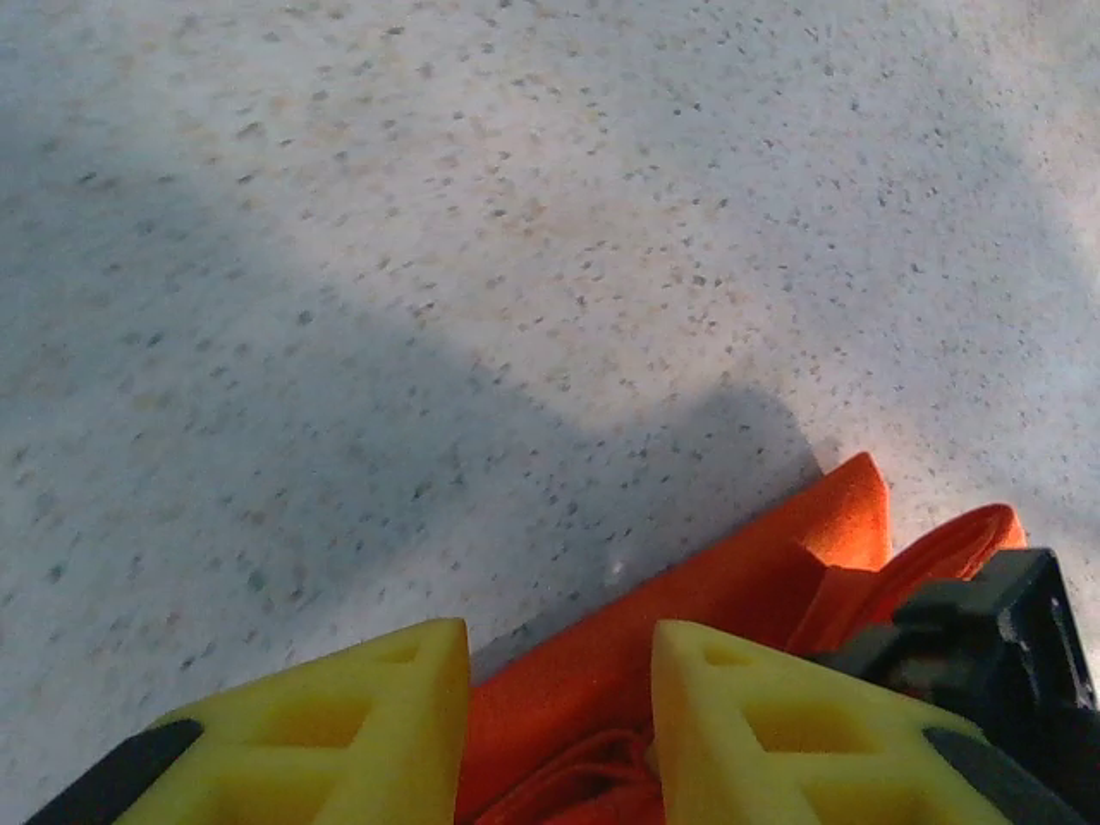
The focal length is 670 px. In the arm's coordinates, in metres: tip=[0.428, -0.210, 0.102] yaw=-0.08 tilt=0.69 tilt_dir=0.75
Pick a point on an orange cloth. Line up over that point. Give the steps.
Orange cloth: at (559, 722)
Where the gripper would land: (393, 550)
Error right in the image ≈ 0.043 m
Error up in the image ≈ -0.050 m
Image right, in the arm's axes = (cos(yaw), sin(yaw)) = (cos(-0.08), sin(-0.08)) = (0.997, -0.080)
Image up, in the arm's axes = (-sin(yaw), cos(yaw)) = (0.080, 0.997)
Move = error right × image right + error up × image up = 0.043 × (0.997, -0.080) + (-0.050) × (0.080, 0.997) = (0.039, -0.053) m
New position = tip + move = (0.428, -0.210) + (0.039, -0.053) = (0.467, -0.263) m
Distance to move = √(0.039² + (-0.053)²) = 0.066 m
Lined up to begin with (within 0.02 m)? 0.066 ≥ 0.02, so no
